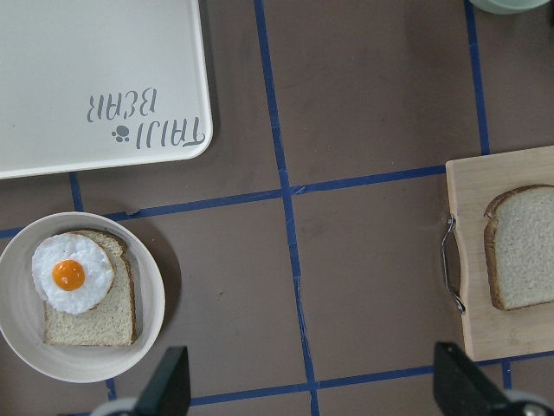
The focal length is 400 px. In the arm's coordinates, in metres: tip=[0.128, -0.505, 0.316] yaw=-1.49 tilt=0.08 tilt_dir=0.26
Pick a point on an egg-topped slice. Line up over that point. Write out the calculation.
Egg-topped slice: at (72, 266)
Where the gripper would land: (293, 252)
Error right in the image ≈ -0.248 m
Error up in the image ≈ -0.008 m
Image right, in the arm's axes = (cos(yaw), sin(yaw)) = (cos(-1.49), sin(-1.49)) = (0.081, -0.997)
Image up, in the arm's axes = (-sin(yaw), cos(yaw)) = (0.997, 0.081)
Move = error right × image right + error up × image up = -0.248 × (0.081, -0.997) + (-0.008) × (0.997, 0.081) = (-0.028, 0.247) m
Goal = tip + move = (0.128, -0.505) + (-0.028, 0.247) = (0.100, -0.258) m
Distance to move = √((-0.028)² + 0.247²) = 0.249 m
Lined up before moving (within 0.02 m)? 0.249 ≥ 0.02, so no
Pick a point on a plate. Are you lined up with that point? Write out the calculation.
Plate: at (75, 364)
Where the gripper would land: (293, 252)
Error right in the image ≈ -0.261 m
Error up in the image ≈ -0.129 m
Image right, in the arm's axes = (cos(yaw), sin(yaw)) = (cos(-1.49), sin(-1.49)) = (0.081, -0.997)
Image up, in the arm's axes = (-sin(yaw), cos(yaw)) = (0.997, 0.081)
Move = error right × image right + error up × image up = -0.261 × (0.081, -0.997) + (-0.129) × (0.997, 0.081) = (-0.150, 0.250) m
Goal = tip + move = (0.128, -0.505) + (-0.150, 0.250) = (-0.022, -0.255) m
Distance to move = √((-0.150)² + 0.250²) = 0.292 m
Lined up (within 0.02 m)? 0.292 ≥ 0.02, so no
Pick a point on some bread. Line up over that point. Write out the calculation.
Bread: at (520, 214)
Where the gripper would land: (293, 252)
Error right in the image ≈ 0.253 m
Error up in the image ≈ 0.043 m
Image right, in the arm's axes = (cos(yaw), sin(yaw)) = (cos(-1.49), sin(-1.49)) = (0.081, -0.997)
Image up, in the arm's axes = (-sin(yaw), cos(yaw)) = (0.997, 0.081)
Move = error right × image right + error up × image up = 0.253 × (0.081, -0.997) + 0.043 × (0.997, 0.081) = (0.063, -0.249) m
Goal = tip + move = (0.128, -0.505) + (0.063, -0.249) = (0.191, -0.754) m
Distance to move = √(0.063² + (-0.249)²) = 0.257 m
Lined up before moving (within 0.02 m)? 0.257 ≥ 0.02, so no
